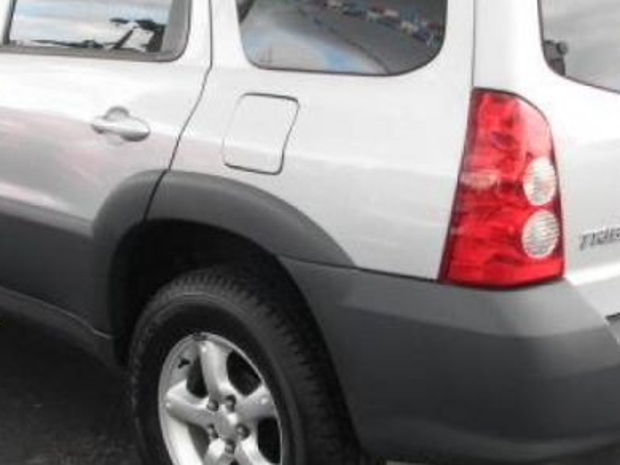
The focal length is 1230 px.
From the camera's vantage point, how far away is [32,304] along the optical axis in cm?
370

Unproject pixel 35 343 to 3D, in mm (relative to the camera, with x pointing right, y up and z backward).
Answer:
(-1073, -433, -4814)

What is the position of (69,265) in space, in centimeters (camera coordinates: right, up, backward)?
(-68, -9, -346)

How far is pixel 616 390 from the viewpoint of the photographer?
8.65 feet

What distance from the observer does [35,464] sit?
12.3ft

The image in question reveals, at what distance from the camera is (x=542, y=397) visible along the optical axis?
2.56 m

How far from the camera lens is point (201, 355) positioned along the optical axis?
10.2 ft

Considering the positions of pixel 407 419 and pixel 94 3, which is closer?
pixel 407 419

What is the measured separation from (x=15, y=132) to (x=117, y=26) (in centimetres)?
46

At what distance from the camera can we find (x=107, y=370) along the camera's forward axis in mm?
4546

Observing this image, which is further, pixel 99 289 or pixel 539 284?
pixel 99 289

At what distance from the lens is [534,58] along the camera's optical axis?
2.58 metres

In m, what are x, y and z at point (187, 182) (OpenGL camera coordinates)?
(-0.30, 0.12, -2.99)

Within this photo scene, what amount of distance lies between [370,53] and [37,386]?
218 cm

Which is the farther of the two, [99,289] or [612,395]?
[99,289]

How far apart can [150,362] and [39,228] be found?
57 cm

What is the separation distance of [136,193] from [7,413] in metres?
1.34

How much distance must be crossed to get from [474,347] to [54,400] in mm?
2100

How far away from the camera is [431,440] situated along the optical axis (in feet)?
8.79

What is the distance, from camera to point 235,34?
3.03 m

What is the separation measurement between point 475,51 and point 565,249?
0.46 meters
